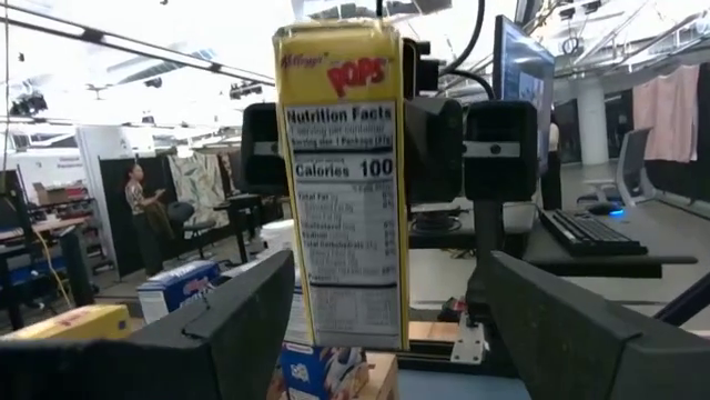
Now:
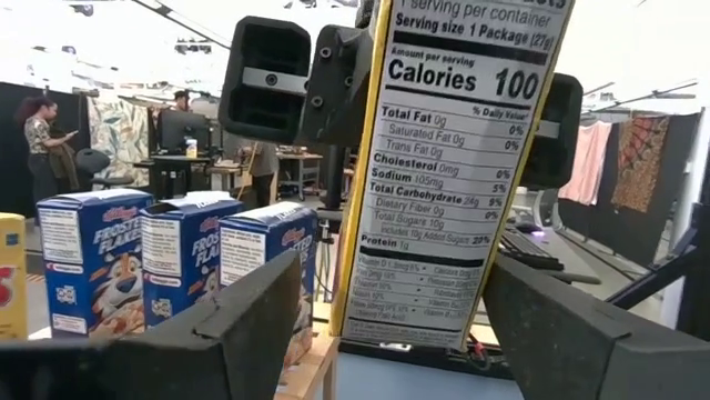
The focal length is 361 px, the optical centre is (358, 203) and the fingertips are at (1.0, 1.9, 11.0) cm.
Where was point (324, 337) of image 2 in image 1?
[382, 366]
